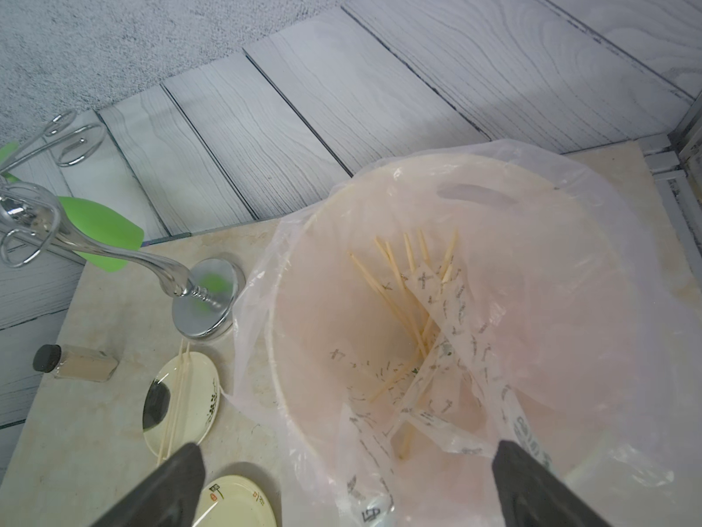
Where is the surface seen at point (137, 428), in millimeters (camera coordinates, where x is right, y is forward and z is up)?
(-369, 497, -267)

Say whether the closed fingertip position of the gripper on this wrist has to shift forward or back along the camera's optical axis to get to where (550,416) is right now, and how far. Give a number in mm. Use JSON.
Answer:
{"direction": "forward", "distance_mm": 48}

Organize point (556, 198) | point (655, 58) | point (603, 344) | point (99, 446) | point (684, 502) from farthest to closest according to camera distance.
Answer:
1. point (99, 446)
2. point (655, 58)
3. point (684, 502)
4. point (556, 198)
5. point (603, 344)

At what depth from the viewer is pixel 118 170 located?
51.8 centimetres

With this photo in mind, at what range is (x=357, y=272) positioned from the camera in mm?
264

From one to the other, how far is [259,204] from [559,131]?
1.580 feet

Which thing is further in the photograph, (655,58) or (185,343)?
(185,343)

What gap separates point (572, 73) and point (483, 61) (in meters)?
0.098

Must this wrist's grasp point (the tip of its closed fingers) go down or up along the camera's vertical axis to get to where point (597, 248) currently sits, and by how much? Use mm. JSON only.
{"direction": "up", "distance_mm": 62}

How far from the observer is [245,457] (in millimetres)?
412

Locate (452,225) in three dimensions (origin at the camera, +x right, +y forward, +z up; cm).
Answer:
(7.2, 21.1, 2.4)

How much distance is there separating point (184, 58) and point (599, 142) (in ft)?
1.751

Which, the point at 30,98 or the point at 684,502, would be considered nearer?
the point at 684,502

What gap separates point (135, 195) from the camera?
573mm

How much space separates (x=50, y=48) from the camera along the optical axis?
36.2cm

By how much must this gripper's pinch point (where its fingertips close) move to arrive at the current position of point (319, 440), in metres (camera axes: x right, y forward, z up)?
(-0.017, 0.060, -0.032)

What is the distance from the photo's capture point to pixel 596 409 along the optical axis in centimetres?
12.7

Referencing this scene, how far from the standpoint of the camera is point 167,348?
1.782 feet

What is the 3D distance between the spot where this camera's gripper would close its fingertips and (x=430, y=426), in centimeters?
9.0

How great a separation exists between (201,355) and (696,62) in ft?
2.348

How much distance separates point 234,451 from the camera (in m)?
0.421

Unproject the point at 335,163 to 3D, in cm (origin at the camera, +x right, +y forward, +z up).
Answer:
(-2.4, 47.2, 14.5)

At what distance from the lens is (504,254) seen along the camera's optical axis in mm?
193

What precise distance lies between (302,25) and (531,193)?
0.290 m

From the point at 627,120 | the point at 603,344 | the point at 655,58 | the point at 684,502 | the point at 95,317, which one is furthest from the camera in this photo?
the point at 95,317

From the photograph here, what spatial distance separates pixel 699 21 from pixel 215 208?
0.668 metres

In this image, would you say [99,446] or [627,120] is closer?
[627,120]
